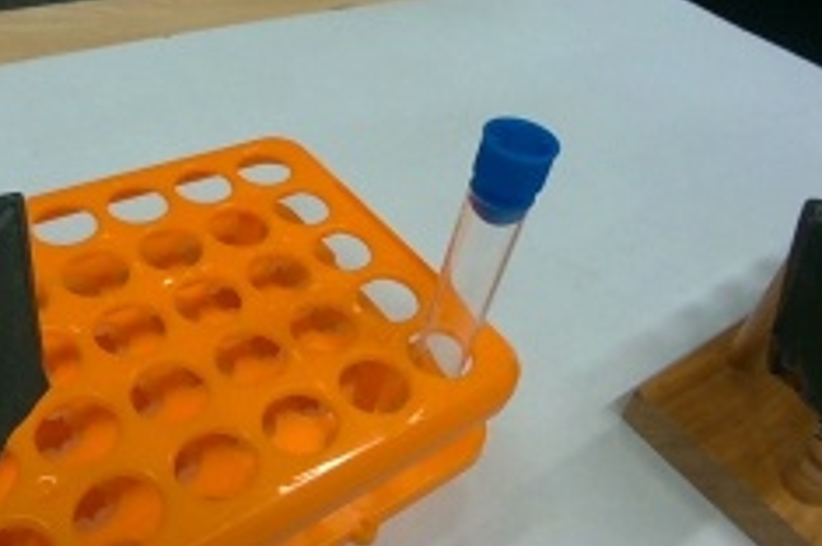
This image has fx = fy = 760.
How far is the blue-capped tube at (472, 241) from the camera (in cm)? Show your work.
Actual span ~ 1.4 cm
Endpoints: (451, 232), (509, 257)
Apparent span = sqrt((509 - 451)**2 + (257 - 232)**2) = 63 px
Depth = focal length * actual span / apparent span = 760 * 1.4 / 63 = 16.9 cm
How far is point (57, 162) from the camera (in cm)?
31.9
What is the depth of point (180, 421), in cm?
17.4
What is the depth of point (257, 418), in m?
0.177
